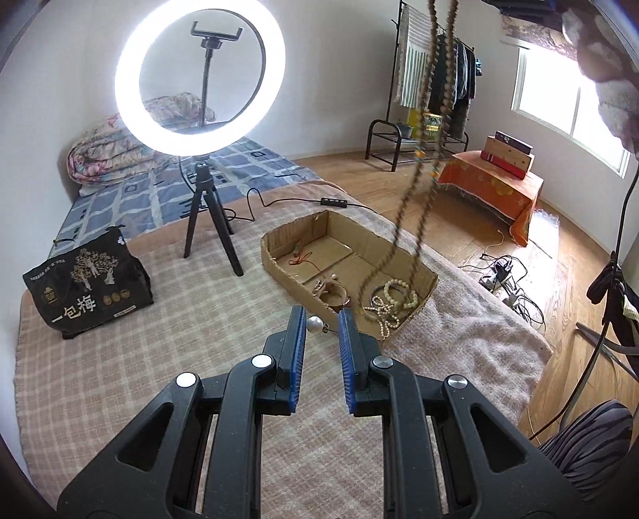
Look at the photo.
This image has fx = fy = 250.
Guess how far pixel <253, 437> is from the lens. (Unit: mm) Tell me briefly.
The z-distance from the camera to pixel <253, 437> is 47mm.

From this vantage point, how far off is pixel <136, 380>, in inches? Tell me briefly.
The camera is separated from pixel <136, 380> by 9.3in.

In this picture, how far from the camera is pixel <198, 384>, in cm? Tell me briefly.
Pixel <198, 384> lies at roughly 6.5cm from the camera.

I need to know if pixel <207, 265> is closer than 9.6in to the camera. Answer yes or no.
no

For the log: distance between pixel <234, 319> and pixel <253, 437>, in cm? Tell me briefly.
Between pixel <234, 319> and pixel <253, 437>, the distance is 32.2cm.

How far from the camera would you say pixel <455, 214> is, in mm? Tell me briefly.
In this image, the depth of pixel <455, 214> is roughly 1359mm.

